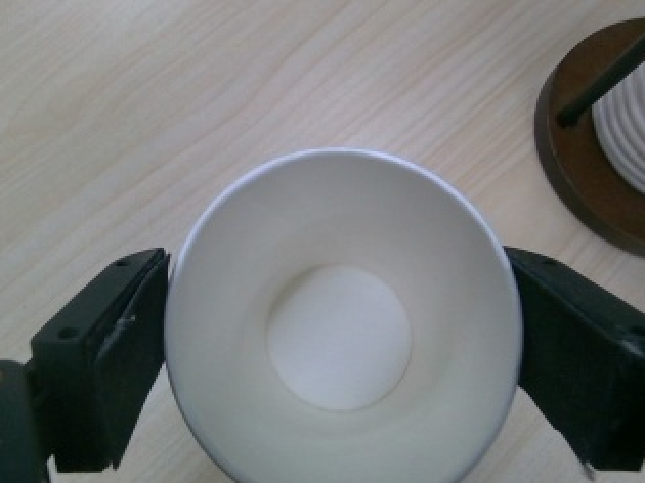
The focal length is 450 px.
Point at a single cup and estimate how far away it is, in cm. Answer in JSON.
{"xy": [342, 334], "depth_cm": 10.8}
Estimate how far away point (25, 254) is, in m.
0.18
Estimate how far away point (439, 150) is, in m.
0.19
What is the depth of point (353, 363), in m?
0.10
